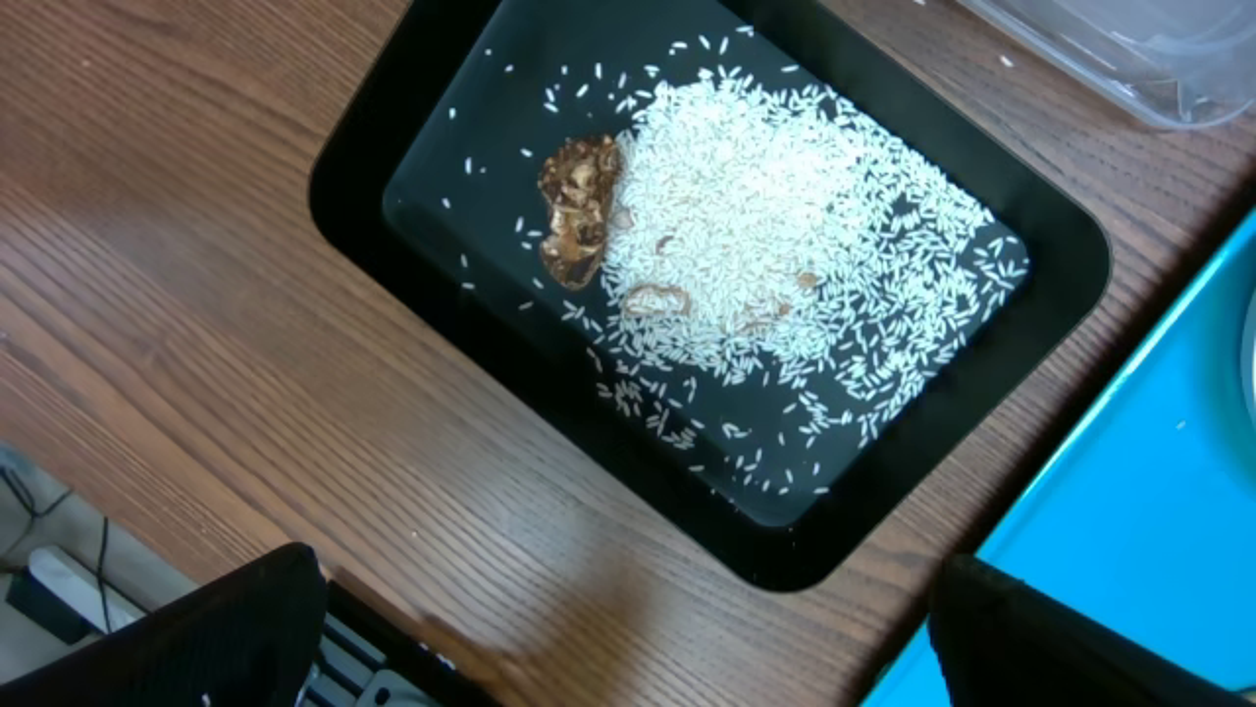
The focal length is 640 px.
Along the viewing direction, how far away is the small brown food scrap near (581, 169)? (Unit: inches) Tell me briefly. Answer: Approximately 10.0in.
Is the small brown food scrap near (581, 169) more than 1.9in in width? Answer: No
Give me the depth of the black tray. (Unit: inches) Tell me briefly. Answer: Around 11.4in.
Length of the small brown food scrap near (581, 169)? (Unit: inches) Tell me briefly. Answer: I'd put the small brown food scrap near (581, 169) at 2.4in.
